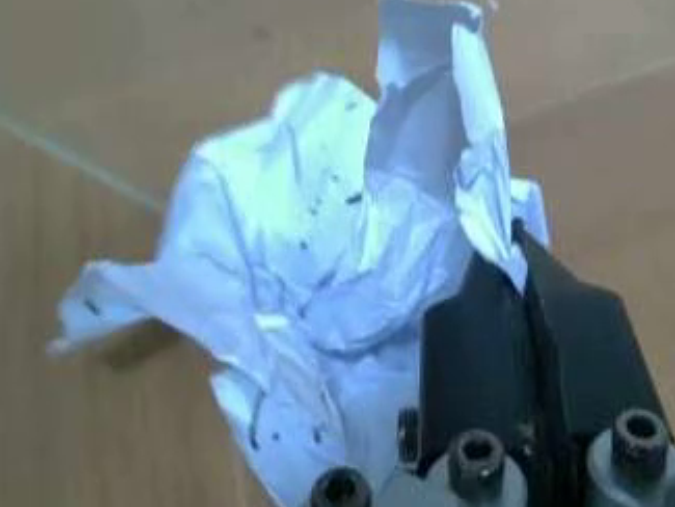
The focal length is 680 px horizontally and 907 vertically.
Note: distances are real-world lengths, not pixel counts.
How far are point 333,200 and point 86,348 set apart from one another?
8.6cm

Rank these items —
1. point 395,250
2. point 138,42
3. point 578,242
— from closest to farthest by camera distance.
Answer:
1. point 395,250
2. point 578,242
3. point 138,42

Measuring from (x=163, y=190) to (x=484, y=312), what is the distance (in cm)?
14.5

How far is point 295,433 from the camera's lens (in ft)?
0.530

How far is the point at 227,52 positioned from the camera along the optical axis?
26.1 cm

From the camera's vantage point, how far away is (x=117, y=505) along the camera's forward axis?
0.183 m

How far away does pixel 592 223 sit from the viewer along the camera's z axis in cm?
20.0

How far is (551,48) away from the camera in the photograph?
23.8cm

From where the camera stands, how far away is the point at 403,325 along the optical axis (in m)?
0.156

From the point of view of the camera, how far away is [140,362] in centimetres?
20.2

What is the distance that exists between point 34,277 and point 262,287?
9.0cm

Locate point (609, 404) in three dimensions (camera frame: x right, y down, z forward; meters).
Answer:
(0.040, 0.017, 0.095)

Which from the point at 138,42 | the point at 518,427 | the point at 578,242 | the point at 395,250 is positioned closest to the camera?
the point at 518,427

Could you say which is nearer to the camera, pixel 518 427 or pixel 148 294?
pixel 518 427

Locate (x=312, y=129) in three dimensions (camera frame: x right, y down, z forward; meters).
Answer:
(-0.006, -0.024, 0.175)

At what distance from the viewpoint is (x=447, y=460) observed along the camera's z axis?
9.1 cm

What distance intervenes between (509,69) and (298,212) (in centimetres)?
10.4

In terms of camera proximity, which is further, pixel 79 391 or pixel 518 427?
pixel 79 391

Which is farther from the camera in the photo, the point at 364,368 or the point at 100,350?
the point at 100,350

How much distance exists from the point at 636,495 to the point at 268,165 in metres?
0.118

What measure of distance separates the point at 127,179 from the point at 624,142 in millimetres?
166

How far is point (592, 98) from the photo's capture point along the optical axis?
224 millimetres

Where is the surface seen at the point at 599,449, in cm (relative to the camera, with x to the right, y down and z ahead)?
(3.6, 2.0, 8.8)
